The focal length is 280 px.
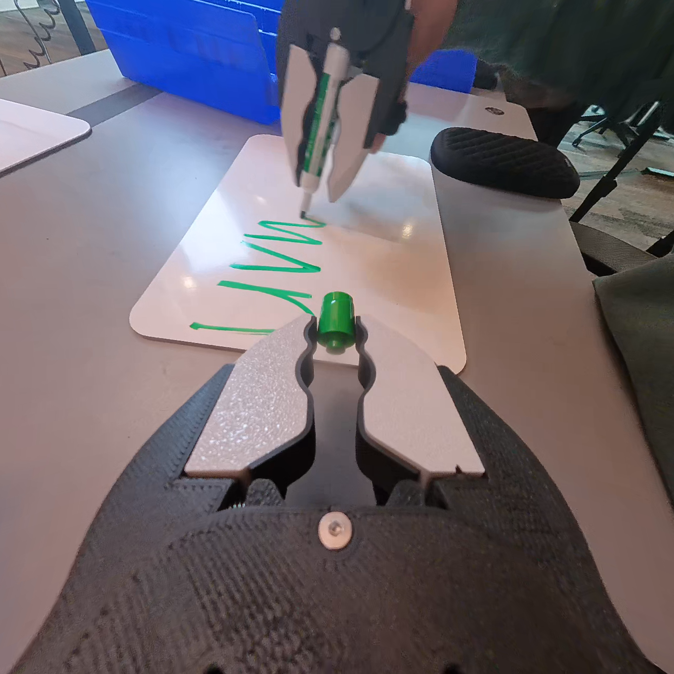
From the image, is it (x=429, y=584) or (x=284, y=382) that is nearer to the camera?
(x=429, y=584)

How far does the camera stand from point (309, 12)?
185mm

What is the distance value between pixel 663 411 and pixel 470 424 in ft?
0.621

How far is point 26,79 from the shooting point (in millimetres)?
394

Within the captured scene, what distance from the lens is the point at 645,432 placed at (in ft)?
0.584

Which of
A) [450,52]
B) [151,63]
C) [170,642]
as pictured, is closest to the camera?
[170,642]

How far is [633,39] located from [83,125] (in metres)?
0.533

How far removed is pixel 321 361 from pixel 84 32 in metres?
2.001

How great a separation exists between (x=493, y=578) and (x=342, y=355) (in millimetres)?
146

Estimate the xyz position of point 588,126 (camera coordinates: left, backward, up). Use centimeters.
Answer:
(-251.5, -282.7, 210.0)

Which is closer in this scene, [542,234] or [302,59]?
[302,59]

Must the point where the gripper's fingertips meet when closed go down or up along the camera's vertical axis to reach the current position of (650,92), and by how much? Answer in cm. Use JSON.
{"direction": "up", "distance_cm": 20.6}

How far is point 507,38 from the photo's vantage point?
226 mm

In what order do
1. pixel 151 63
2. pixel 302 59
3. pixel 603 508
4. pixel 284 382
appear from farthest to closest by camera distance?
1. pixel 151 63
2. pixel 302 59
3. pixel 603 508
4. pixel 284 382

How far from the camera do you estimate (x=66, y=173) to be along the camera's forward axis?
0.907 feet

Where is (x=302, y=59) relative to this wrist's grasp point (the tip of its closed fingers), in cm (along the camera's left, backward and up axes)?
(2.4, -5.9, 19.1)

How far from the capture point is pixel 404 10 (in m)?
0.169

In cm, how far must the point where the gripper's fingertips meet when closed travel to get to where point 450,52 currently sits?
68.5

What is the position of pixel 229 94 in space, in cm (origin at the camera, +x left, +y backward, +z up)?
(14.3, -37.6, 32.2)

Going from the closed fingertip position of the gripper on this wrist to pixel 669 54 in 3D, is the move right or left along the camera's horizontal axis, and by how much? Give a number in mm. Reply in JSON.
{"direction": "right", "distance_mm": 268}

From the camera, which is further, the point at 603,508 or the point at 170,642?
the point at 603,508

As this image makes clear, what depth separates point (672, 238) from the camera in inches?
23.56

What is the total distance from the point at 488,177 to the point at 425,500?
393 mm

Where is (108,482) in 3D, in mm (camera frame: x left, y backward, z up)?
(109, -135, -70)

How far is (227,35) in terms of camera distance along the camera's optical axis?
32.1 cm

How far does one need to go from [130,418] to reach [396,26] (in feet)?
0.913

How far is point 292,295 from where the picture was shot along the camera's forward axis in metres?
0.213
